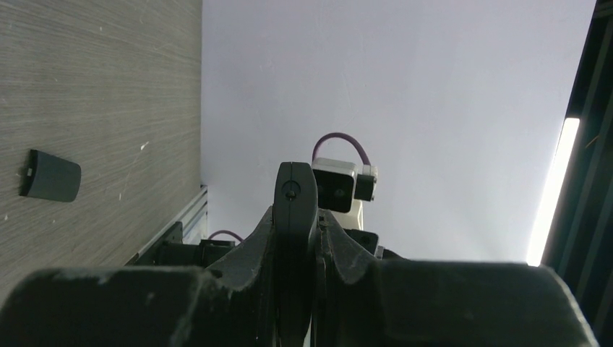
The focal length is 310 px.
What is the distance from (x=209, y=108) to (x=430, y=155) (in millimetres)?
570

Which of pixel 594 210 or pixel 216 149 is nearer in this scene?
pixel 216 149

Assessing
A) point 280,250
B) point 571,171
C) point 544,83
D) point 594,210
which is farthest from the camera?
point 571,171

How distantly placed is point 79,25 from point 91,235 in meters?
0.216

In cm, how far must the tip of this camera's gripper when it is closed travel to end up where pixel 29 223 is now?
25.2

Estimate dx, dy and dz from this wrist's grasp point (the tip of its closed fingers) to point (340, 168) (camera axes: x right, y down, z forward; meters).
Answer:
(0.033, -0.023, 0.124)

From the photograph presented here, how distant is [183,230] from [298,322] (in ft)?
1.977

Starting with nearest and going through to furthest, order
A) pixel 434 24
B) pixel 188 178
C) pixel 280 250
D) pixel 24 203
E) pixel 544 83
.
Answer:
pixel 280 250 → pixel 24 203 → pixel 188 178 → pixel 434 24 → pixel 544 83

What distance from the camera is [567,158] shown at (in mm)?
2072

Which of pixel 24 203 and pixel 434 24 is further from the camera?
pixel 434 24

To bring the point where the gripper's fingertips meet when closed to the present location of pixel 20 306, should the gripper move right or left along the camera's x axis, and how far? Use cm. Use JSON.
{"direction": "left", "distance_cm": 2.6}

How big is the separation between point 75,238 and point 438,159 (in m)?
0.774

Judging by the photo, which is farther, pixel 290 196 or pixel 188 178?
pixel 188 178

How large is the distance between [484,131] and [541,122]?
6.03 inches

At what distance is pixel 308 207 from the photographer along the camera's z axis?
0.101 metres

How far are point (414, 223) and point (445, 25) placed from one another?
19.91 inches

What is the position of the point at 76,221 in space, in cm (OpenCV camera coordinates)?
(-23.3, 4.8, 31.4)

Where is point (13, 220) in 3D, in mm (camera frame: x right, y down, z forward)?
(-228, 36, 240)

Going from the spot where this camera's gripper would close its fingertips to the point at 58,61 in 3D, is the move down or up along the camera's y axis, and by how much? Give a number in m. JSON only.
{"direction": "up", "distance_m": 0.118}

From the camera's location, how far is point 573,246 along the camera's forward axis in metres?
1.992

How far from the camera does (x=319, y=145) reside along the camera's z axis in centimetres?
77.7

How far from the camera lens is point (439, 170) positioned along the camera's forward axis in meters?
0.824

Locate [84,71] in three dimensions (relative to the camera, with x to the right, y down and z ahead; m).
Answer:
(-0.223, -0.103, 0.311)

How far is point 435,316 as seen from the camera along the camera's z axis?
0.031 metres

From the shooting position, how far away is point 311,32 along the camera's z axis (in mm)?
723

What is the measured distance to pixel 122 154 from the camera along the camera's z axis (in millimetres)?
393

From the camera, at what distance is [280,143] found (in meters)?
0.785
